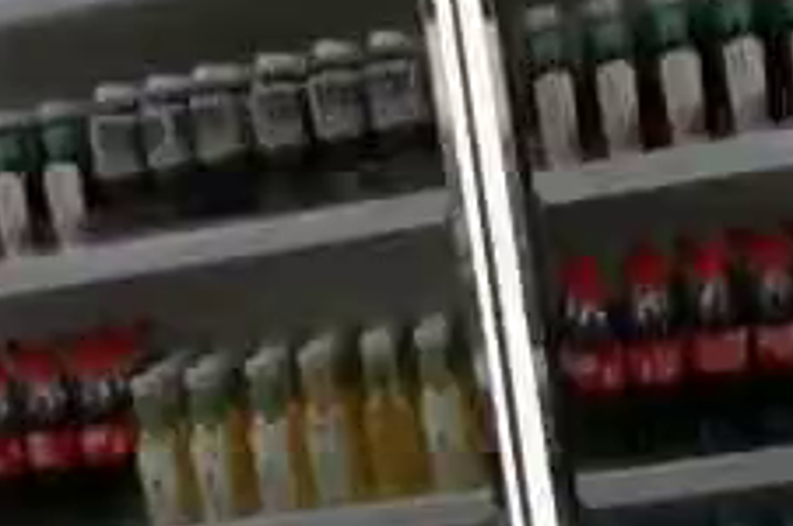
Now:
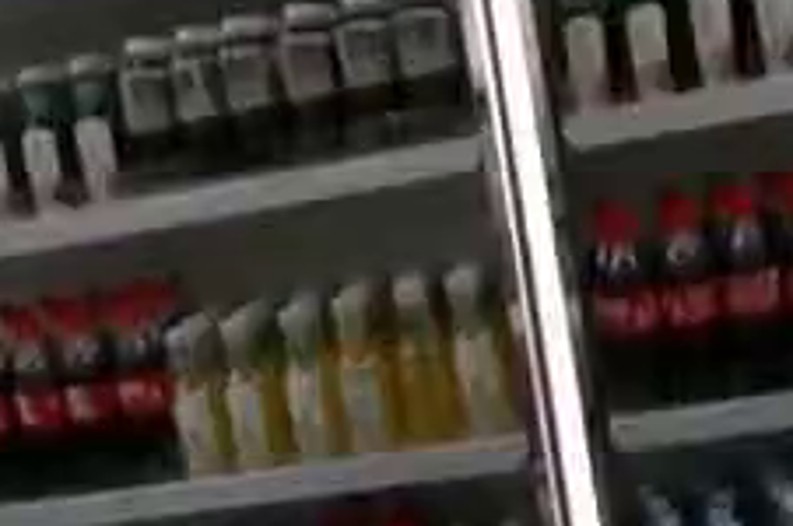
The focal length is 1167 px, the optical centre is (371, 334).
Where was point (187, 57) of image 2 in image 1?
[158, 104]
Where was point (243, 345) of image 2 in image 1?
[209, 394]
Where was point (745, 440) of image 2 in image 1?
[712, 498]
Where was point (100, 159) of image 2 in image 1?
[68, 204]
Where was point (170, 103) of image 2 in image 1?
[139, 149]
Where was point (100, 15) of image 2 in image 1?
[74, 59]
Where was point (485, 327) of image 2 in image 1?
[453, 381]
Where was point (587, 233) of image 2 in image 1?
[556, 287]
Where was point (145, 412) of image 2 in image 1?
[108, 460]
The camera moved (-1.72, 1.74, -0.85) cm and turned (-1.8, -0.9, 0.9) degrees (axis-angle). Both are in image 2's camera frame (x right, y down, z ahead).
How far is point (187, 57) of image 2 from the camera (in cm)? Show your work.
Match in image 1: (158, 104)
Lens distortion: small
With the camera's turn undone = (158, 104) rotated by (1.8, 0.9, -0.9) degrees = (172, 70)
Disparity in x = 172 - 187 = -15 px
Pixels from centre = 172 - 371 = -199 px
Depth = (focal length * move right - pixels from centre * move ahead) / disparity = (1167 * (-1.72) - (-199) * (-0.85)) / (-15) = (-2007.24 - 169.15) / (-15) = -2176.39 / (-15) = 145.1 cm
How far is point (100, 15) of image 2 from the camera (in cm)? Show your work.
Match in image 1: (74, 59)
Lens distortion: small
With the camera's turn undone = (74, 59) rotated by (1.8, 0.9, -0.9) degrees = (87, 26)
Disparity in x = 87 - 100 = -13 px
Pixels from centre = 87 - 371 = -284 px
Depth = (focal length * move right - pixels from centre * move ahead) / disparity = (1167 * (-1.72) - (-284) * (-0.85)) / (-13) = (-2007.24 - 241.4) / (-13) = -2248.64 / (-13) = 173.0 cm
